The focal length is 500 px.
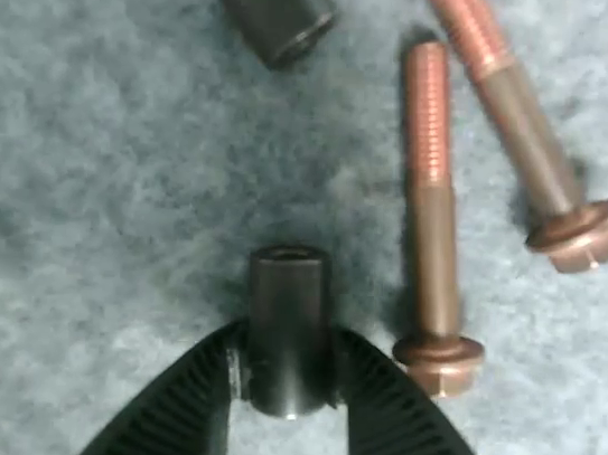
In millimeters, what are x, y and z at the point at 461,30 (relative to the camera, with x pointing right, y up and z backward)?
(36, 45, -116)

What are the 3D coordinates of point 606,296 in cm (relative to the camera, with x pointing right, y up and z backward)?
(7.9, -1.8, -13.0)

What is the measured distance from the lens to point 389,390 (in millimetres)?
101

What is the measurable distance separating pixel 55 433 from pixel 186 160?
83 mm

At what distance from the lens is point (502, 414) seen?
0.136m

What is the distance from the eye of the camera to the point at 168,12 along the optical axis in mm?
124

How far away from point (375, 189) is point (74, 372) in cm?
9.4

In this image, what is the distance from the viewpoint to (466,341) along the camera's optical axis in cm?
12.4

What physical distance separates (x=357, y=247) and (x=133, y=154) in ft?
0.202

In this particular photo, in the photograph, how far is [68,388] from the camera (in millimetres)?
137

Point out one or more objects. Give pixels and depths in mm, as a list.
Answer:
- long copper bolt [433,214]: 120 mm

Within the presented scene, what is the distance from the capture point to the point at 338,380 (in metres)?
0.113

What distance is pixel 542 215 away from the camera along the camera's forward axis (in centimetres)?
12.2

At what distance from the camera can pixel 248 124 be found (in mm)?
127

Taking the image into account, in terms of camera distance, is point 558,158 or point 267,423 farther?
point 267,423

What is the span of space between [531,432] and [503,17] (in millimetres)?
108
